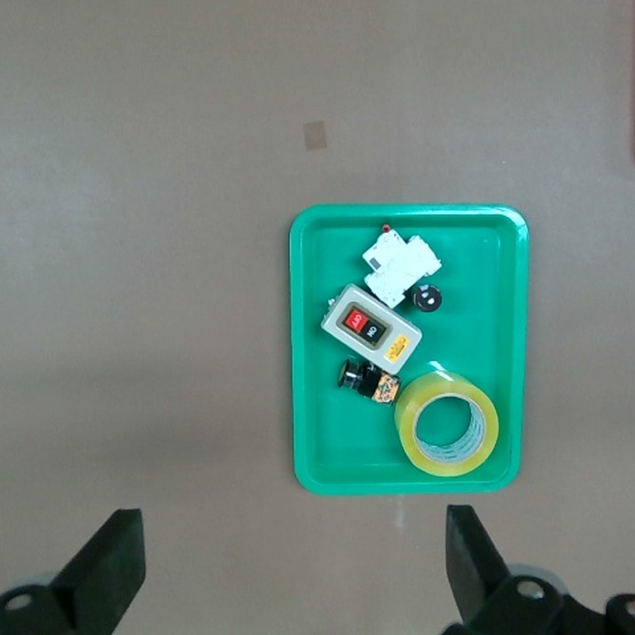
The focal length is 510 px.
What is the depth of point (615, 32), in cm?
55.6
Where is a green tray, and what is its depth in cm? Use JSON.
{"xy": [347, 450], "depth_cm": 61.2}
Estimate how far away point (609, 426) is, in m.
0.613
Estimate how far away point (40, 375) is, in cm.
59.5
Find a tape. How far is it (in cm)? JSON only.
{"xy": [459, 457], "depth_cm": 57.8}
